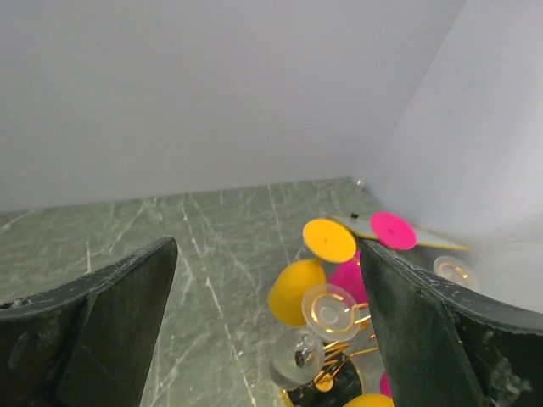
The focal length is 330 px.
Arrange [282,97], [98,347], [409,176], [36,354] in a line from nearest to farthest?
[36,354], [98,347], [282,97], [409,176]

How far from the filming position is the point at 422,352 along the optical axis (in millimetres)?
92

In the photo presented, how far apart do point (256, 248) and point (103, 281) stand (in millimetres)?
724

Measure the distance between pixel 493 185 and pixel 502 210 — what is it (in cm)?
6.4

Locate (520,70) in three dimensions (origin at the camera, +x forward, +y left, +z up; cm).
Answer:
(71.2, -54.2, 29.3)

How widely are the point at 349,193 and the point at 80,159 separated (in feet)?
2.508

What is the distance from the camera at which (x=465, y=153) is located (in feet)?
2.751

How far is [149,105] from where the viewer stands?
2.221ft

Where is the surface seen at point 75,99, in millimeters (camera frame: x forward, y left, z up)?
(610, 361, 197)

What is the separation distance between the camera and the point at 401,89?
0.931 meters

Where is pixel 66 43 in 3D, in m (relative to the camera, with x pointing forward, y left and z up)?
(0.542, 0.336, 0.268)

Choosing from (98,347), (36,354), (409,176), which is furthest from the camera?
(409,176)

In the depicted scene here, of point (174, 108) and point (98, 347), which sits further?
point (174, 108)

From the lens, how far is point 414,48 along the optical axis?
84.1 centimetres

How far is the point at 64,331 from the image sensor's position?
0.073 m

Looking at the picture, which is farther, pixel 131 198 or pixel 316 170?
pixel 316 170

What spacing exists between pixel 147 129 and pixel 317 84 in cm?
41.4

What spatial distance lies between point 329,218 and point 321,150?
0.209 meters

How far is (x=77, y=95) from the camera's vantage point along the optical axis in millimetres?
606

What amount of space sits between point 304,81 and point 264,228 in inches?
14.75

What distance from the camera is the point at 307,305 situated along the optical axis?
0.366 m

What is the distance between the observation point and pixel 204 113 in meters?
0.741

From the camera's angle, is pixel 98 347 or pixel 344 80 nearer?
pixel 98 347
